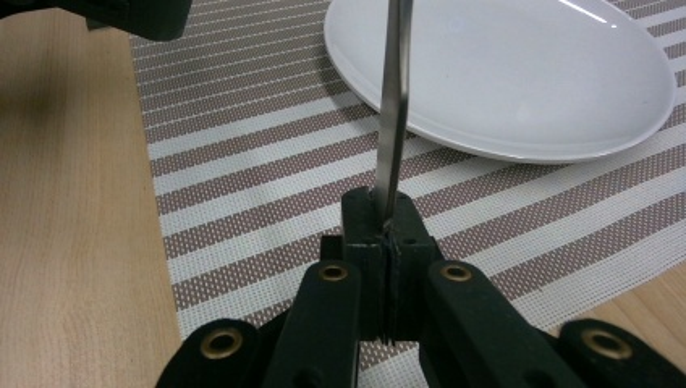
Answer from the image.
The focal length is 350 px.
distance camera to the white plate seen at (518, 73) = 21 cm
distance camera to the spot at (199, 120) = 19 cm
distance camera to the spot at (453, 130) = 16 cm
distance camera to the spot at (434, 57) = 22 cm
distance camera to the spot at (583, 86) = 20 cm
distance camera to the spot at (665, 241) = 15 cm
